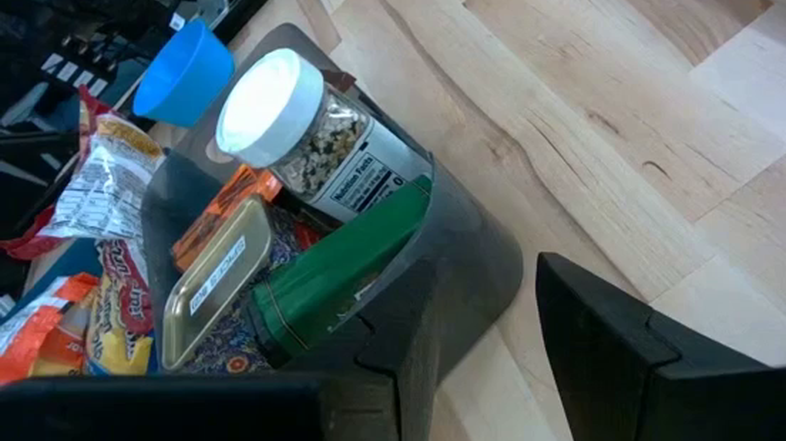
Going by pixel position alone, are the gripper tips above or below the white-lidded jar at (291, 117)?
The gripper tips appear below the white-lidded jar at (291, 117) in the shot.

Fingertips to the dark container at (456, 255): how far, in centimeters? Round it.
Around 5 cm to the dark container at (456, 255).

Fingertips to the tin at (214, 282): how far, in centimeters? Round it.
Around 13 cm to the tin at (214, 282).

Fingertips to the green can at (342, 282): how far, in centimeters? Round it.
Around 6 cm to the green can at (342, 282).

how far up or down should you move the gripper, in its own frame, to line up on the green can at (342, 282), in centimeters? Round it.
You'd move 2 cm down.

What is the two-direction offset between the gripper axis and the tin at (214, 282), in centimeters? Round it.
The gripper should go 11 cm left and 4 cm down.

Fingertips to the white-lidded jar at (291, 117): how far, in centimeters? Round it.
Around 10 cm to the white-lidded jar at (291, 117).

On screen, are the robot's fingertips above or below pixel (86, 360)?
In the picture, the robot's fingertips are above pixel (86, 360).

